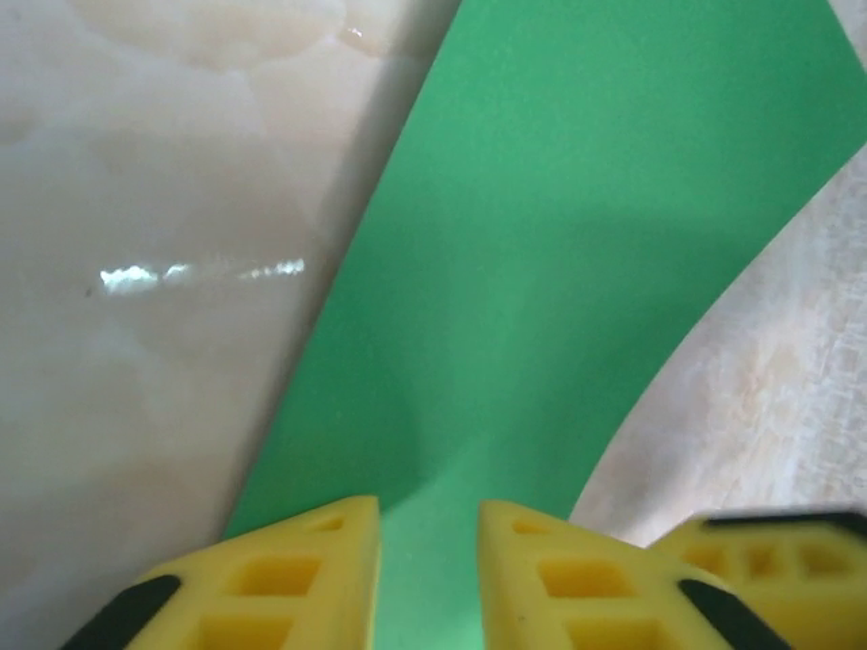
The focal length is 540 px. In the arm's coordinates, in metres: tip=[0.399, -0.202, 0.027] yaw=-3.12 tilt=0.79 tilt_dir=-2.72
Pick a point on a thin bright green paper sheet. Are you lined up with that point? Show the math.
Thin bright green paper sheet: at (600, 156)
Spot straight below the gripper: (395, 504)
Error right in the image ~ 0.048 m
Error up in the image ~ 0.067 m
Image right, in the arm's axes = (cos(yaw), sin(yaw)) = (cos(-3.12), sin(-3.12)) = (-1.000, -0.022)
Image up, in the arm's axes = (-sin(yaw), cos(yaw)) = (0.022, -1.000)
Move = error right * image right + error up * image up = 0.048 * (-1.000, -0.022) + 0.067 * (0.022, -1.000) = (-0.047, -0.068) m
Target = tip + move = (0.399, -0.202) + (-0.047, -0.068) = (0.352, -0.270) m
Length of the move = sqrt((-0.047)**2 + (-0.068)**2) = 0.083 m
Lined up (within 0.02 m)? 0.083 >= 0.02, so no
